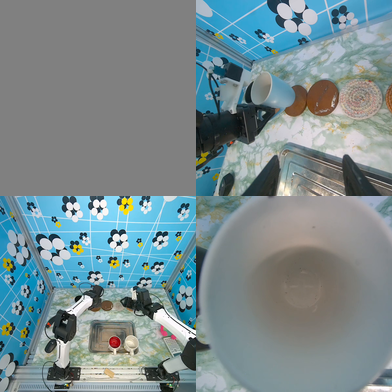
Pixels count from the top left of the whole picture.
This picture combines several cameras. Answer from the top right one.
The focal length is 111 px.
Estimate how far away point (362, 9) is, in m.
0.351
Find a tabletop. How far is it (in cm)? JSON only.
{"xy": [331, 138], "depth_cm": 30.7}
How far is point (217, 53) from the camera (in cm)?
61.3
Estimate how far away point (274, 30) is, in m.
0.483
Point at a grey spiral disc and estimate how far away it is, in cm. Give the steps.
Pixel: (360, 98)
Opposite edges: (360, 79), (360, 119)
Size in pixels = 119 - 79 = 40 px
Physical size: about 10.2 cm
Distance = focal length * physical size / size in pixels = 111 * 10.2 / 40 = 28.3 cm
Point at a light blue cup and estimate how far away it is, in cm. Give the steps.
Pixel: (273, 91)
Opposite edges: (255, 79), (285, 108)
Size in pixels = sqrt((285 - 255)^2 + (108 - 79)^2) = 42 px
Physical size: about 11.2 cm
Distance = focal length * physical size / size in pixels = 111 * 11.2 / 42 = 29.6 cm
